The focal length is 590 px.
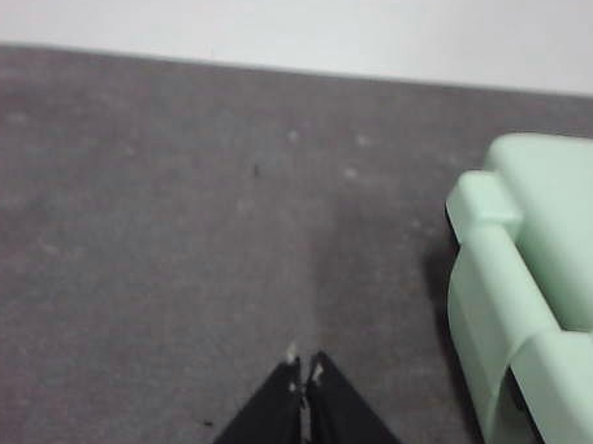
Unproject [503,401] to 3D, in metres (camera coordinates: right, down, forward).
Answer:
(0.081, 0.071, 0.230)

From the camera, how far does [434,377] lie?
0.290m

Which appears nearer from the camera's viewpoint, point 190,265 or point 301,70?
point 190,265

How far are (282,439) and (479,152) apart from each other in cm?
48.9

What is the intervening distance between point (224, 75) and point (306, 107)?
119 mm

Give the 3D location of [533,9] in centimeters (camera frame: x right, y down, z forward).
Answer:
(26.8, -24.0, 66.9)

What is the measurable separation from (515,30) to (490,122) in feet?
0.492

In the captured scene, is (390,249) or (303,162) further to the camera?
(303,162)

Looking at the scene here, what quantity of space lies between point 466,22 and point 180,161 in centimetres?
39.8

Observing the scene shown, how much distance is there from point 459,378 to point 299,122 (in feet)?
1.078

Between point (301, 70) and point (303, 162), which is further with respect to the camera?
point (301, 70)

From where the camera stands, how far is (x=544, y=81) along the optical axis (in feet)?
2.341

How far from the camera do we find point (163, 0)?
66.5 centimetres

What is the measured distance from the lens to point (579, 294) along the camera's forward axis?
0.221 meters

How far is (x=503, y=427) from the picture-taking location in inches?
9.41

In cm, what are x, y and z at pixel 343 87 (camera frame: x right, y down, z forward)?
(5.3, -15.0, 66.0)

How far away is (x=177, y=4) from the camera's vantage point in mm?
668

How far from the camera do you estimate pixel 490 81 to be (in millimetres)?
713

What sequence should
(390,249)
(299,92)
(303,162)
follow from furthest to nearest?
1. (299,92)
2. (303,162)
3. (390,249)

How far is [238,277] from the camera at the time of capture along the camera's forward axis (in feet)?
1.135

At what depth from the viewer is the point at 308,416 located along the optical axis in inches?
4.53

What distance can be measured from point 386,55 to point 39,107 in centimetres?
38.4

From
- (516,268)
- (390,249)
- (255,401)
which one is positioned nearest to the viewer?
(255,401)
